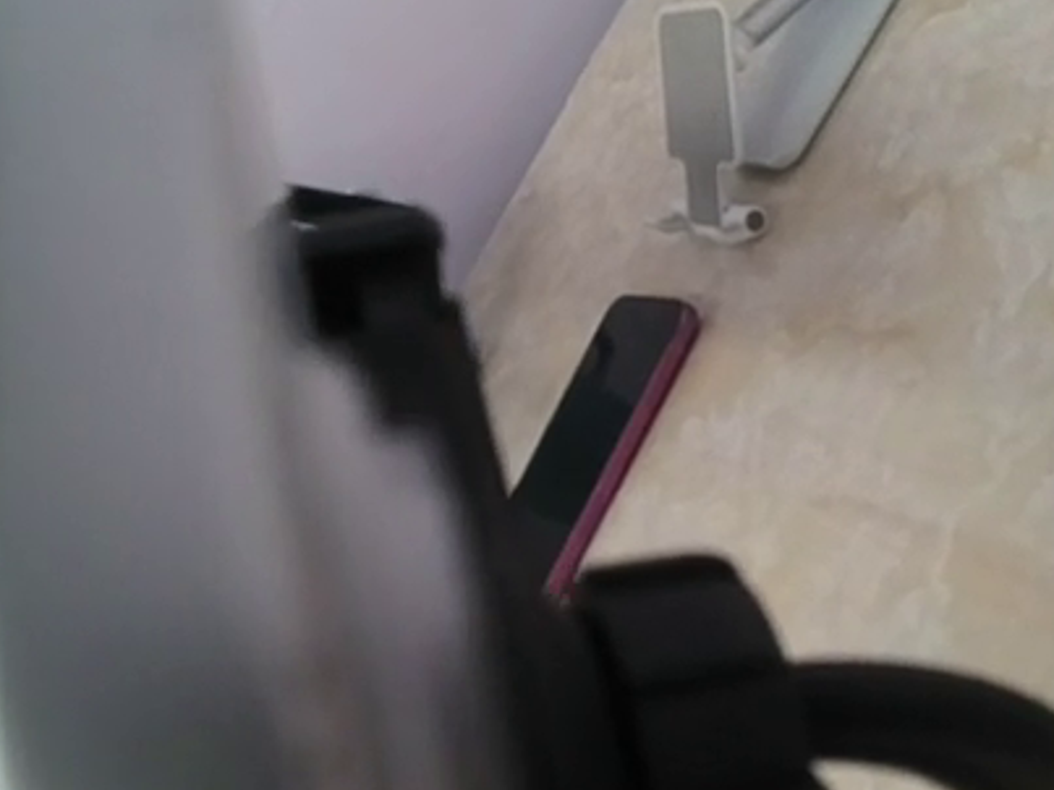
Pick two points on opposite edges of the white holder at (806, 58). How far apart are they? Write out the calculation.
Physical size ≈ 8.2 cm
Edges: (661, 19), (827, 114)
Apparent size = √((827 - 661)² + (114 - 19)²) = 191 px
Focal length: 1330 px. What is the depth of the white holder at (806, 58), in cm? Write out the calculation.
Depth = focal length · physical size / apparent size = 1330 · 8.2 / 191 = 57.1 cm
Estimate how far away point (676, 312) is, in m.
0.54
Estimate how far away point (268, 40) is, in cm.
77.2
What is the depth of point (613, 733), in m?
0.09
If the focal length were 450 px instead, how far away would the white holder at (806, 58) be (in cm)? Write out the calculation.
Depth = focal length · physical size / apparent size = 450 · 8.2 / 191 = 19.3 cm
